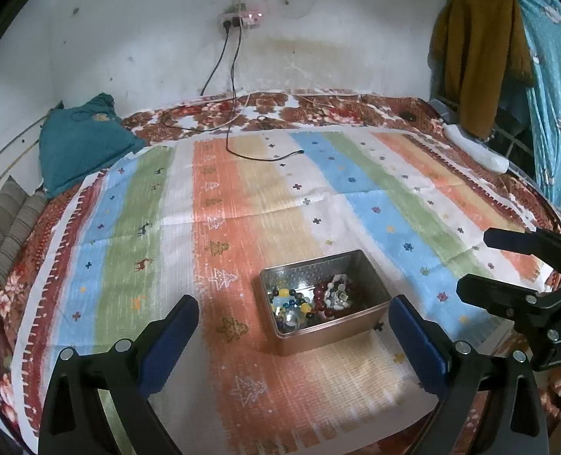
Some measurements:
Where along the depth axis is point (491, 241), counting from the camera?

Depth: 14.8 cm.

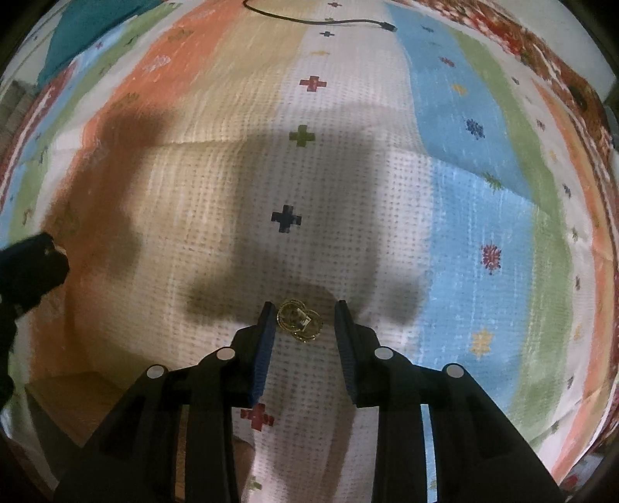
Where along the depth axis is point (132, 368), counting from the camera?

Depth: 10.7 cm.

